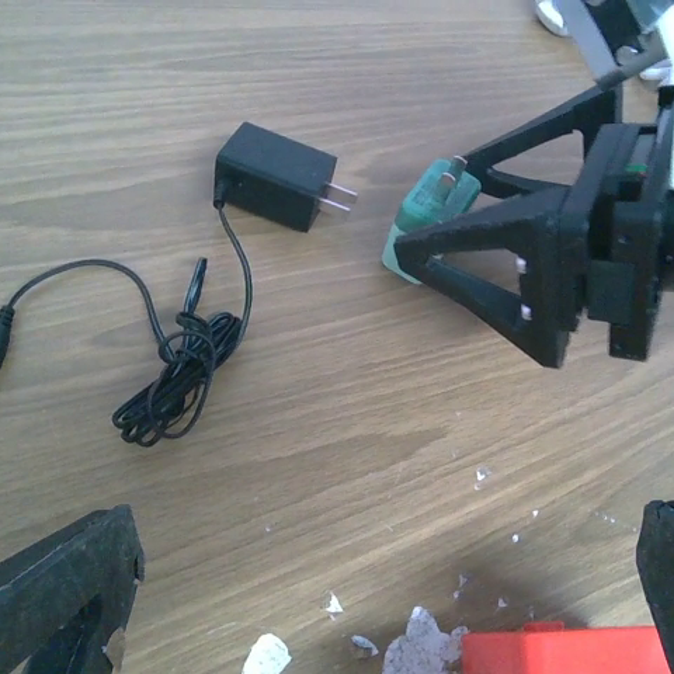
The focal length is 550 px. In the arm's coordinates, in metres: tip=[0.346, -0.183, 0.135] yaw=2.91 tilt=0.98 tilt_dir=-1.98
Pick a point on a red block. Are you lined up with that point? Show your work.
Red block: at (570, 653)
Going straight down, the gripper lands at: (305, 598)
Error right in the picture ≈ 0.071 m
Error up in the picture ≈ -0.018 m
Picture right, in the arm's axes = (cos(yaw), sin(yaw)) = (cos(2.91), sin(2.91)) = (-0.973, 0.230)
Picture up, in the arm's axes = (-sin(yaw), cos(yaw)) = (-0.230, -0.973)
Move = error right × picture right + error up × picture up = 0.071 × (-0.973, 0.230) + (-0.018) × (-0.230, -0.973) = (-0.065, 0.034) m
Goal = tip + move = (0.346, -0.183) + (-0.065, 0.034) = (0.281, -0.149) m
Length of the move = √((-0.065)² + 0.034²) = 0.073 m
Lined up (within 0.02 m)? 0.073 ≥ 0.02, so no
